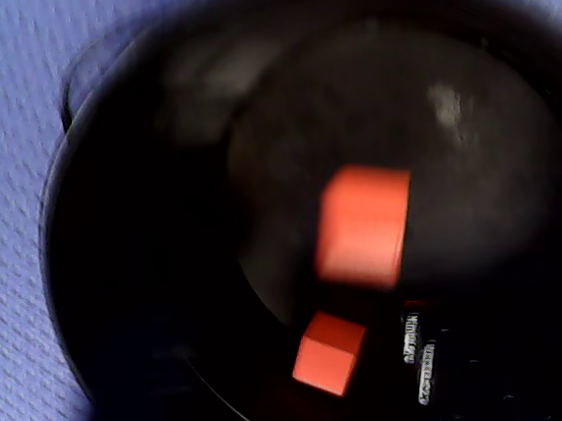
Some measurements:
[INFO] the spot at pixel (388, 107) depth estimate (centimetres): 19.3
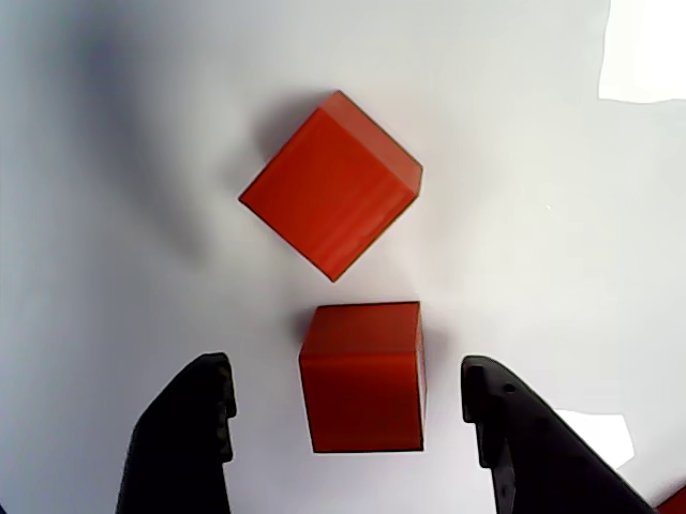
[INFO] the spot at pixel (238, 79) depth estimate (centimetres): 9.8
